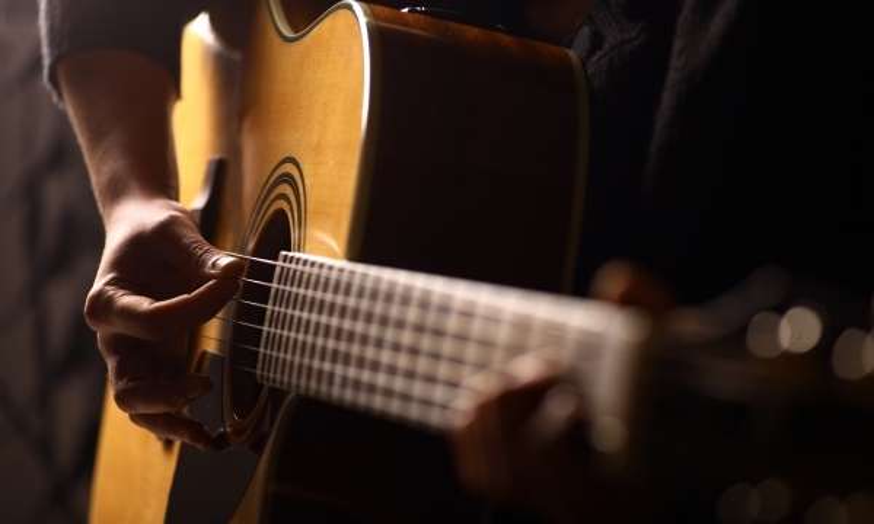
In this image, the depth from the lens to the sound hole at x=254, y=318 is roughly 76 centimeters.
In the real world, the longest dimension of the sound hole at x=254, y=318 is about 10 centimeters.
